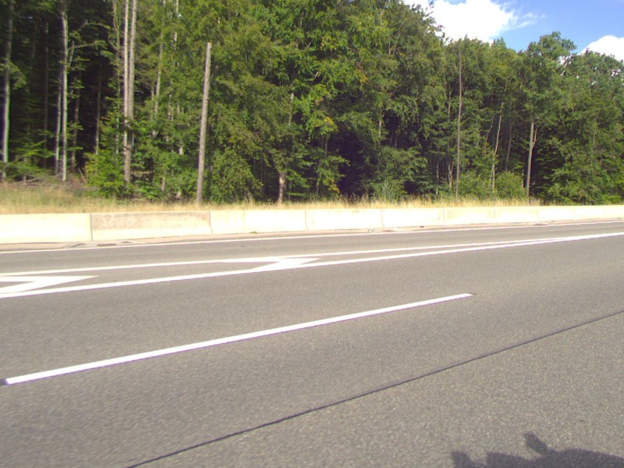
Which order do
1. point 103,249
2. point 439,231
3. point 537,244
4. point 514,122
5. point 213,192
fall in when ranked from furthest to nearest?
point 514,122 → point 213,192 → point 439,231 → point 537,244 → point 103,249

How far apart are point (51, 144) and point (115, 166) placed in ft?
82.6

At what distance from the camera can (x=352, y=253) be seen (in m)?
12.7

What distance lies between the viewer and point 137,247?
1421cm

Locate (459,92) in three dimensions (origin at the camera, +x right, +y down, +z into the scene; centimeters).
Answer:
(2046, -1880, 7207)

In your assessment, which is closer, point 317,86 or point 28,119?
point 317,86

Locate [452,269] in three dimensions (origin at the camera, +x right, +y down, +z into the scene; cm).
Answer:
(269, 65, 1013)

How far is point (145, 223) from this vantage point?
16250 millimetres

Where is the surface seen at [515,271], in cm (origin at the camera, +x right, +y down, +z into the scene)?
(387, 68, 1006)

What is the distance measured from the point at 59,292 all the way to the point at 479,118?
7227 cm

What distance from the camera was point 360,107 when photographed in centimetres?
5157

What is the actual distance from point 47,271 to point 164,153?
29.7 metres

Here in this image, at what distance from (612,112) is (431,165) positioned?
28.3 metres

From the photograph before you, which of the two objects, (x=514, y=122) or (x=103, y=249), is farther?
(x=514, y=122)

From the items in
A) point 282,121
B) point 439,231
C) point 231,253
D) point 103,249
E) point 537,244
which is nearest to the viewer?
point 231,253

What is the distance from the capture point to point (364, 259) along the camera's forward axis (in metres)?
11.8

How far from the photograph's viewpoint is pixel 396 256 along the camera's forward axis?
39.9 feet

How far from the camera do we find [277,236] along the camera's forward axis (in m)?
17.2

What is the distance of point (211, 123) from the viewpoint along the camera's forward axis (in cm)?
3564

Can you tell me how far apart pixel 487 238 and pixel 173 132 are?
25.3m

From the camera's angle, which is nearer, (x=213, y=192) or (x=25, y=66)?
(x=213, y=192)

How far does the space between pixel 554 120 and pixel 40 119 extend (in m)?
67.4

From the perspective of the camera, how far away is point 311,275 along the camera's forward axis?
9.50 meters
